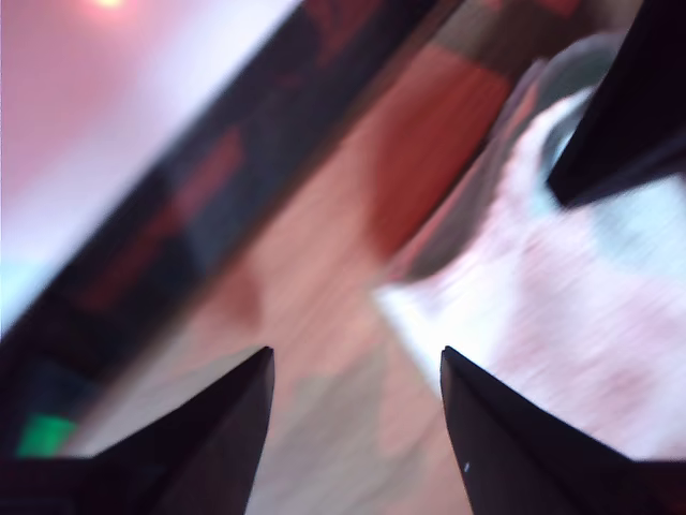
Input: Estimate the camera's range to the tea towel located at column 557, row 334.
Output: 7.2 in.
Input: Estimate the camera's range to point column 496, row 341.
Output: 6.8 in.
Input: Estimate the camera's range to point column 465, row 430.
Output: 4.3 in.
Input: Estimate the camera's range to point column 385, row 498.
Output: 6.8 in.
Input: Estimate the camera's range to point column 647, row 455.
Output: 8.4 in.
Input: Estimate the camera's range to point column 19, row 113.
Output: 4.2 in.
